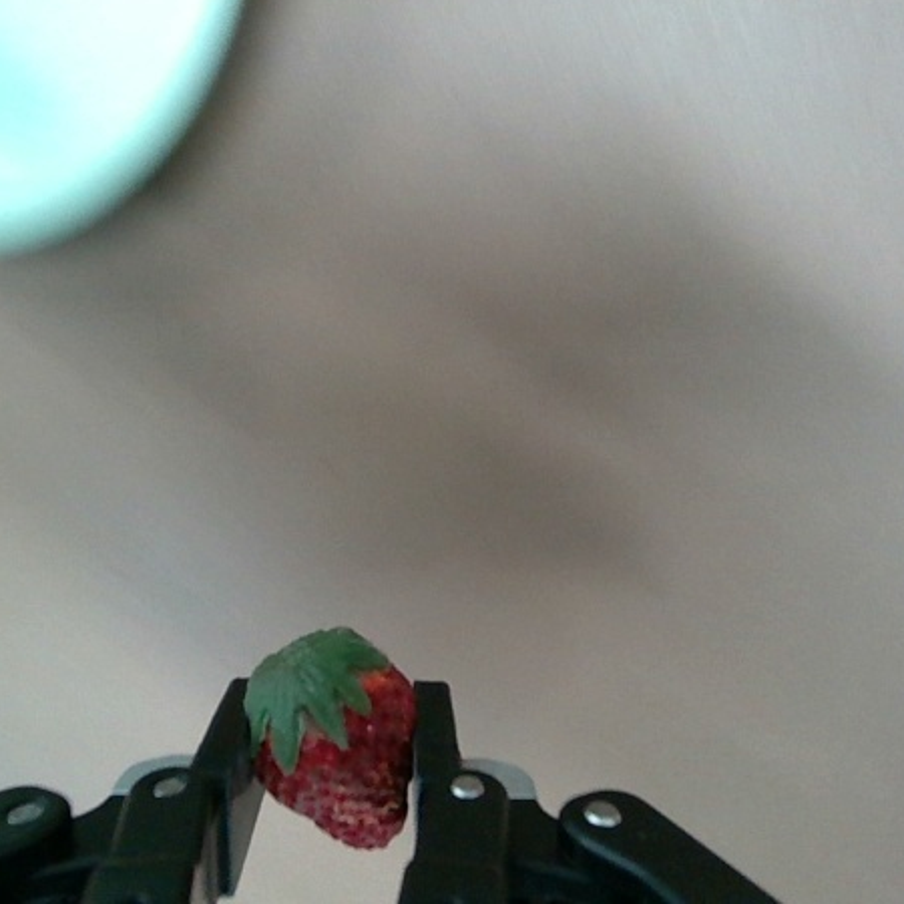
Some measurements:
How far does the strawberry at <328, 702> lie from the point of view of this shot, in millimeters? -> 133 mm
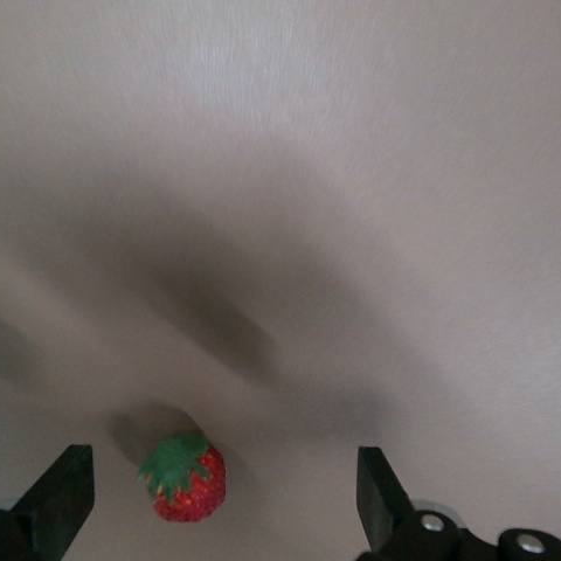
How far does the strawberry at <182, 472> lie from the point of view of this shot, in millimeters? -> 159 mm
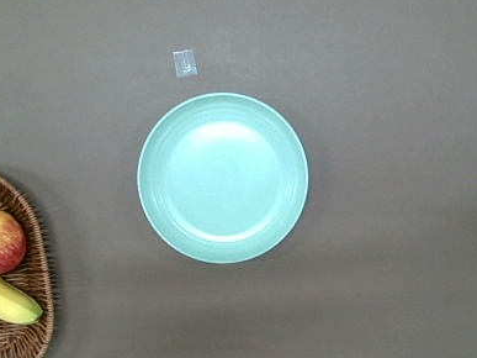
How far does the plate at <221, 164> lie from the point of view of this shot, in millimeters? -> 570 mm
